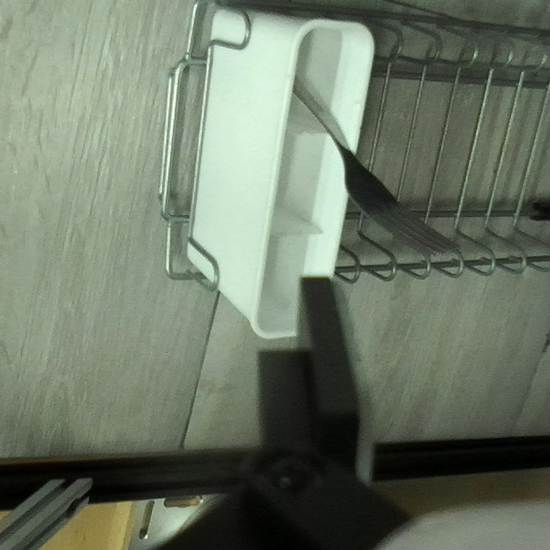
Lengthwise, the white holder comes in at around 149 mm.
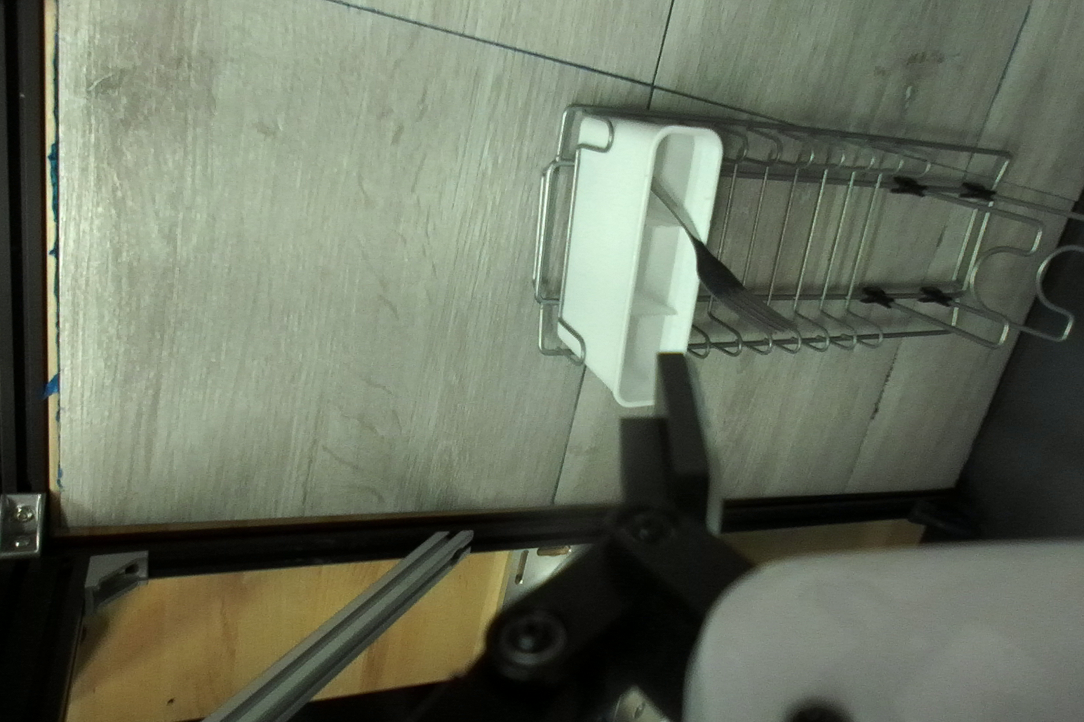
Lengthwise, the white plastic holder comes in at around 152 mm.
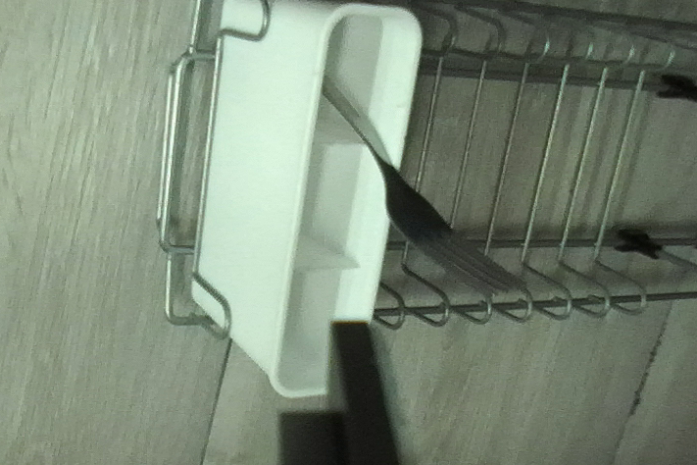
Lengthwise, the caddy comes in at around 151 mm.
